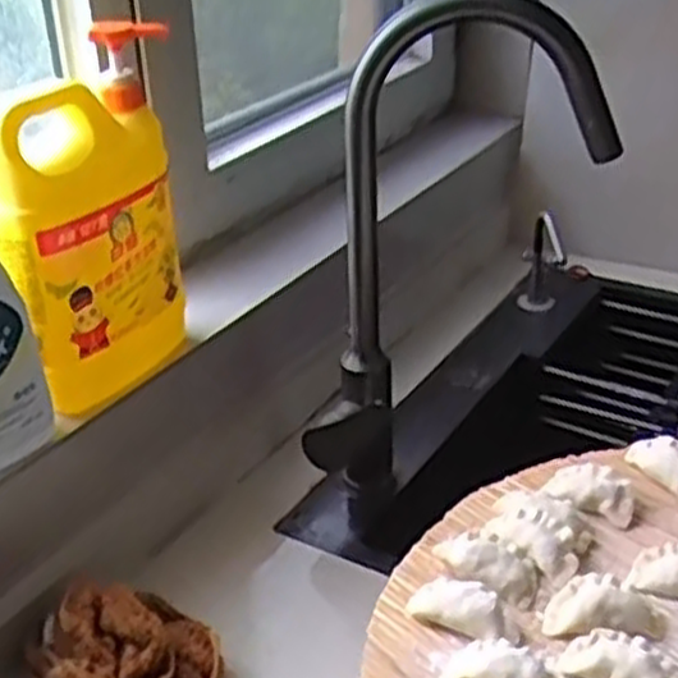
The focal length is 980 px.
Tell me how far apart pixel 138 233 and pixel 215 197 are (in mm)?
256

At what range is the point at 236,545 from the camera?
2.768 ft

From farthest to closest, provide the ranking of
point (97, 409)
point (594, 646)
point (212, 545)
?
point (212, 545)
point (97, 409)
point (594, 646)

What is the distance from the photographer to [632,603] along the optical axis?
1.868 feet

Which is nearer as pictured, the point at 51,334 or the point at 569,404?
the point at 51,334

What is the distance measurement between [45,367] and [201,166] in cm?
32.0

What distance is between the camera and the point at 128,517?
0.83 metres

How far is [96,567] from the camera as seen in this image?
82.0cm

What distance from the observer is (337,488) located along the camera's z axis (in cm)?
89.3

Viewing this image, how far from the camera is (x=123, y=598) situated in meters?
0.67

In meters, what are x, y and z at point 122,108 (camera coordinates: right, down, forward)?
(-0.160, -0.170, 0.720)

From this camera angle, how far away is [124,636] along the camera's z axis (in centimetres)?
65.4

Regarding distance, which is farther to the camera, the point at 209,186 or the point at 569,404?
the point at 569,404

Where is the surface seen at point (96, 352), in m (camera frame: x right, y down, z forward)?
(-0.182, 0.010, 0.732)

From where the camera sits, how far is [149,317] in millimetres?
773

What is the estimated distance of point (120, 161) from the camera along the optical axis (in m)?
0.71

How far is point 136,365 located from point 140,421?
76mm

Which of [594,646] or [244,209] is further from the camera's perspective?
[244,209]

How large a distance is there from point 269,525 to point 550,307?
51.5 centimetres

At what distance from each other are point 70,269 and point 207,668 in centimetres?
29.5

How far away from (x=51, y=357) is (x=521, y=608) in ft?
1.22

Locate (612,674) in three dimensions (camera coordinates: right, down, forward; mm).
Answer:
(148, 181, 528)

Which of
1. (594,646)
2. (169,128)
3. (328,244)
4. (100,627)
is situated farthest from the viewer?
(328,244)
